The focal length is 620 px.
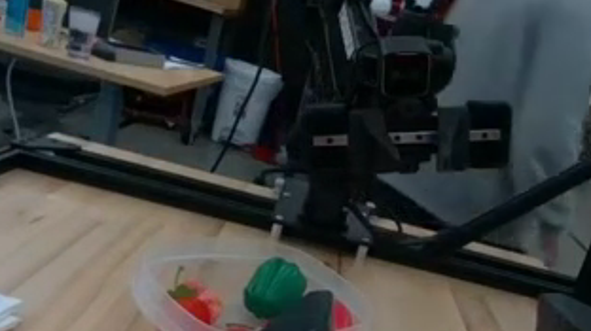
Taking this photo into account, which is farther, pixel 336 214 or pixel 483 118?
pixel 336 214

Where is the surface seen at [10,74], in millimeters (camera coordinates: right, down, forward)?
(-1104, -348, 2617)

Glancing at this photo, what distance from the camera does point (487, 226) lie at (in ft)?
2.406

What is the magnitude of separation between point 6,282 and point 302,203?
0.361 m

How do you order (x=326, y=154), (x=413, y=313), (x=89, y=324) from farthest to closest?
(x=413, y=313) > (x=326, y=154) > (x=89, y=324)

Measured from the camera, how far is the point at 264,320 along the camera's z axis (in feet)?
1.702

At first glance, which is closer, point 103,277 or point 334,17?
point 103,277

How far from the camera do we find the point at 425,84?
0.555 meters

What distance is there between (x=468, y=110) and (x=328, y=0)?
307 millimetres

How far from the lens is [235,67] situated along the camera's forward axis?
3.977 meters

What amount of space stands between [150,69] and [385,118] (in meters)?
1.720

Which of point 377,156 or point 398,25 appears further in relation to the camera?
point 398,25

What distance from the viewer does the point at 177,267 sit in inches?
21.32

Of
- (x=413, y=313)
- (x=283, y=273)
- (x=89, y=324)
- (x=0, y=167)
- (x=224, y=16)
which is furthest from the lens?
(x=224, y=16)

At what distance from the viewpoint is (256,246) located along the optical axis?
2.166ft

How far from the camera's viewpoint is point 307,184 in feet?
2.661

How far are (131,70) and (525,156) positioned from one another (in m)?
1.415

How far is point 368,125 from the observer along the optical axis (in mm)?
534

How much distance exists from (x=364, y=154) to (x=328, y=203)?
207 millimetres

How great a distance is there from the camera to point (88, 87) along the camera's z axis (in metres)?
2.895

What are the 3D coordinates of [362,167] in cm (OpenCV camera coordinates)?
(6.2, 0.2, 55.4)

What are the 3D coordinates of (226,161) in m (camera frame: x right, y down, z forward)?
(-0.393, -0.016, 3.735)

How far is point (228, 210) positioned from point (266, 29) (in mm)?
3445
